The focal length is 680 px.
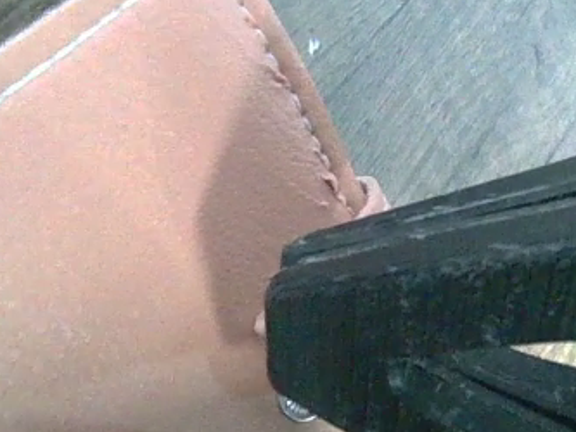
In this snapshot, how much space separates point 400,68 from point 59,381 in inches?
3.44

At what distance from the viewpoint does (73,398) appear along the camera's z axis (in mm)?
72

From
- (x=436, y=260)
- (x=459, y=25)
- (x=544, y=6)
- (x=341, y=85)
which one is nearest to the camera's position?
(x=436, y=260)

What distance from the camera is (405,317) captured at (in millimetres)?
65

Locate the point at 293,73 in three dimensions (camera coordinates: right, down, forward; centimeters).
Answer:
(0.1, -1.8, 9.0)

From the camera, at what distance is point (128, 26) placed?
0.079m

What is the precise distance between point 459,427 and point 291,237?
0.110 feet

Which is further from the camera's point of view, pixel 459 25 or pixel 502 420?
pixel 459 25

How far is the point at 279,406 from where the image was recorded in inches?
3.56

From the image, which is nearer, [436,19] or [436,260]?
[436,260]

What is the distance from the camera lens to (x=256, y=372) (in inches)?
3.46

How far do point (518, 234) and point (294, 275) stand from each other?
2.4 centimetres

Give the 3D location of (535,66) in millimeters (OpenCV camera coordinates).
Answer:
(60, -36, 165)

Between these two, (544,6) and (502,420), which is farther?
(544,6)

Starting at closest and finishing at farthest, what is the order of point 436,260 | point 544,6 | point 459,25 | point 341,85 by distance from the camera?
point 436,260 < point 341,85 < point 459,25 < point 544,6

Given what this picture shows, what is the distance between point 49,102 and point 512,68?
0.383 feet

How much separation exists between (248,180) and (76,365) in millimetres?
29

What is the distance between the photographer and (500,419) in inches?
2.81

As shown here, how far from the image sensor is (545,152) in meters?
0.168

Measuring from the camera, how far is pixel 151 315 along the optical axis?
7.8 cm

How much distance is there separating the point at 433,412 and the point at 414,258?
0.056 feet

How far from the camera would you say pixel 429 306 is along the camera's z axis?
0.063 meters

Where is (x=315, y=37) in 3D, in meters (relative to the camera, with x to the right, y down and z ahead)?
(0.005, -0.029, 0.117)
